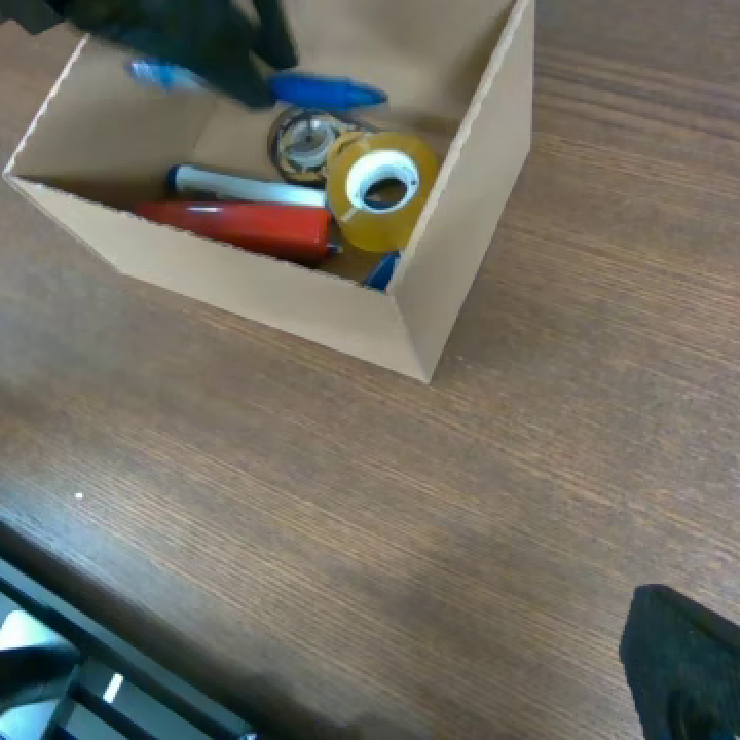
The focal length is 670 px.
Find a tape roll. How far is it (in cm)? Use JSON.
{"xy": [381, 163], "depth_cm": 32.1}
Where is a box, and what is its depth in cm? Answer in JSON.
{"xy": [440, 50], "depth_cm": 29.4}
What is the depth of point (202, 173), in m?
0.366
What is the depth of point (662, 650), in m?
0.085
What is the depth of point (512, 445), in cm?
29.3
